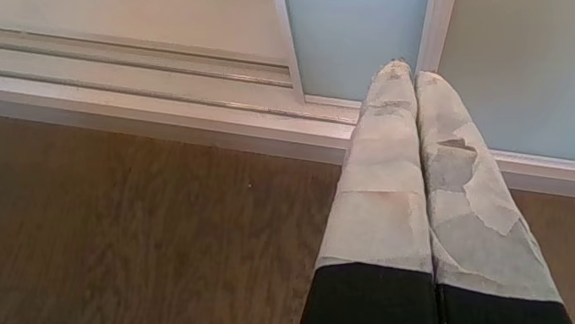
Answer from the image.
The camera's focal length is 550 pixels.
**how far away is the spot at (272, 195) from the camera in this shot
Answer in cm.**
76.3 centimeters

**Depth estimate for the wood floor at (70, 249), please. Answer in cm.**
76.7 centimeters

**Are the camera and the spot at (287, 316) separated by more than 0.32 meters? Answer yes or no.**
yes

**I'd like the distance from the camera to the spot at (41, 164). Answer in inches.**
32.1 inches

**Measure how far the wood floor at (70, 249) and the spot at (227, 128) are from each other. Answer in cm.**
25.8 centimeters

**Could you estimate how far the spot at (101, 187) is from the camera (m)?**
0.793 meters

